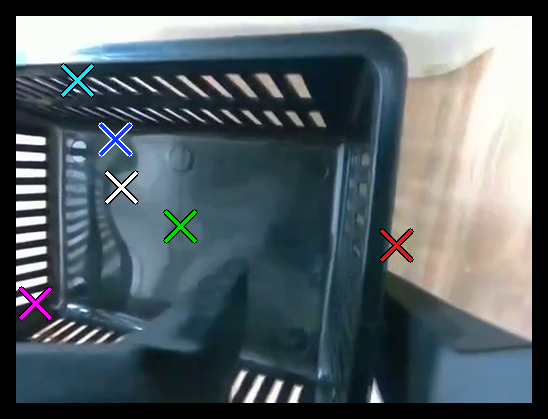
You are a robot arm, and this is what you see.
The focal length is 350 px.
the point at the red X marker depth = 0.12 m.
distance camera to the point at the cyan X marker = 0.09 m.
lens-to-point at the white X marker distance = 0.15 m.
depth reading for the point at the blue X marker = 0.15 m.
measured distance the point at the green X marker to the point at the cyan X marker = 0.07 m.
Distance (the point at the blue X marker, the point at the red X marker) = 0.12 m.
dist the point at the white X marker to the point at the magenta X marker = 0.07 m.
